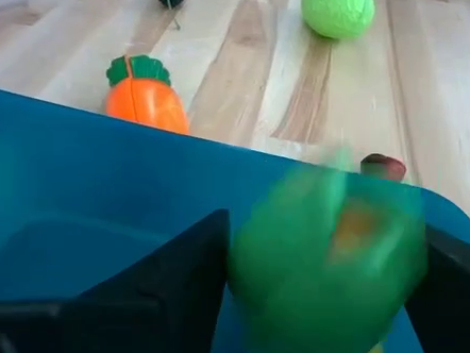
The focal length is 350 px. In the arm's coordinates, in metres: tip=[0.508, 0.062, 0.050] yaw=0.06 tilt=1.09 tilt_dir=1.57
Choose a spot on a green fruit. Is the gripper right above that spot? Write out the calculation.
Green fruit: at (324, 254)
Going straight down, the gripper lands at: (292, 294)
Offset right in the image ≈ -0.005 m, ignoring height (the point only appears right of the landing spot because of the viewpoint)
Offset up in the image ≈ -0.024 m, ignoring height (the point only appears above the landing spot because of the viewpoint)
Image right, in the arm's axes = (cos(yaw), sin(yaw)) = (cos(0.06), sin(0.06)) = (0.998, 0.060)
Image up, in the arm's axes = (-sin(yaw), cos(yaw)) = (-0.060, 0.998)
Move = offset right * image right + offset up * image up = -0.005 * (0.998, 0.060) + (-0.024) * (-0.060, 0.998) = (-0.004, -0.024) m
New position = tip + move = (0.508, 0.062) + (-0.004, -0.024) = (0.504, 0.038) m
Length of the move = sqrt((-0.004)^2 + (-0.024)^2) = 0.024 m
Lined up (within 0.02 m)? 0.024 >= 0.02, so no
